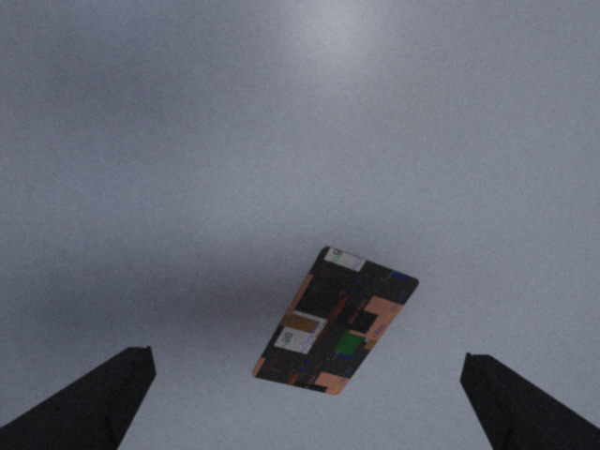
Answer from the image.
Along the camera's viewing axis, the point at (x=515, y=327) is 194 mm out.
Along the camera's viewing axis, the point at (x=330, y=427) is 215 mm out.
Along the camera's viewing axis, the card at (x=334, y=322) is 174 mm out.
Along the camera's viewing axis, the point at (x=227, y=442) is 208 mm out.
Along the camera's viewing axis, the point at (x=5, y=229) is 133 mm out.
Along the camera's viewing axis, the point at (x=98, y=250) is 142 mm out.
